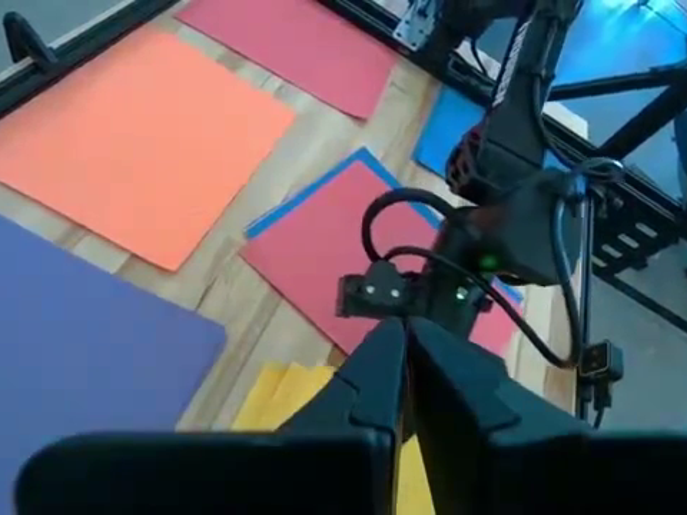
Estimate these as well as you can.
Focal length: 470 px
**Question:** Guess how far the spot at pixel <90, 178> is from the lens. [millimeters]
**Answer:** approximately 484 millimetres

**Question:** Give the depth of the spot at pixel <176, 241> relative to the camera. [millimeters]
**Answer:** approximately 484 millimetres

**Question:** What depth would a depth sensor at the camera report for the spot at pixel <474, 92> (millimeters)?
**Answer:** approximately 832 millimetres

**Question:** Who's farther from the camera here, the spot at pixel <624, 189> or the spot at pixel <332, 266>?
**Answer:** the spot at pixel <624, 189>

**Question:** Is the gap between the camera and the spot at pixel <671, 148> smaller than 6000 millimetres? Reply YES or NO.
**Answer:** YES

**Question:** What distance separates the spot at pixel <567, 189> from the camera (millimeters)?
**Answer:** approximately 304 millimetres

